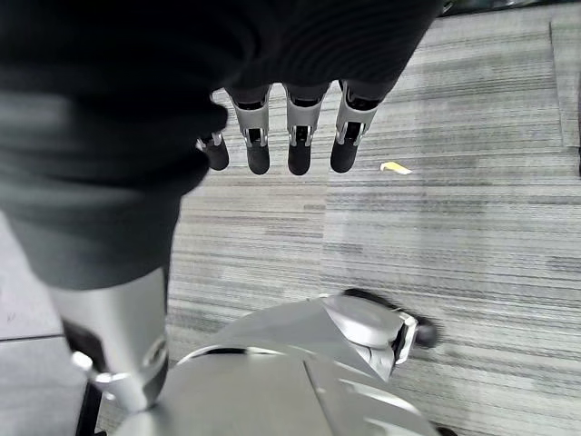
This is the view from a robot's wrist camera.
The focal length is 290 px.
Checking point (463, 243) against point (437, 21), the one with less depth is point (463, 243).
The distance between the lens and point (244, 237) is 72 centimetres.
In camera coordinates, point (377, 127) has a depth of 67 centimetres.
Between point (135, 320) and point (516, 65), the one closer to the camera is point (135, 320).
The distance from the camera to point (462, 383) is 51 centimetres.
